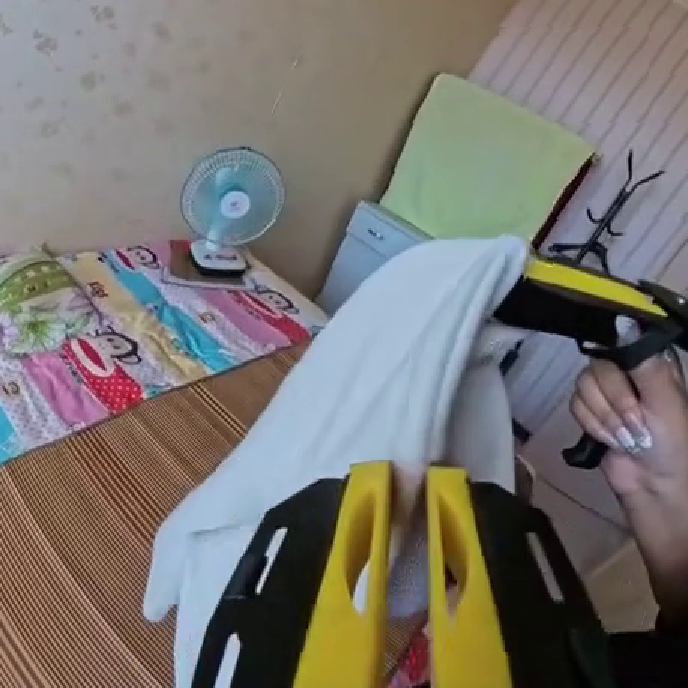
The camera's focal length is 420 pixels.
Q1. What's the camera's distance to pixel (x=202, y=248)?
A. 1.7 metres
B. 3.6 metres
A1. A

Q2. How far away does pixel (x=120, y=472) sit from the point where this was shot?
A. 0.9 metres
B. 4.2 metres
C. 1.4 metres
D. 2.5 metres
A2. A

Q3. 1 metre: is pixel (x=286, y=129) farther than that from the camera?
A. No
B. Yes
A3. B

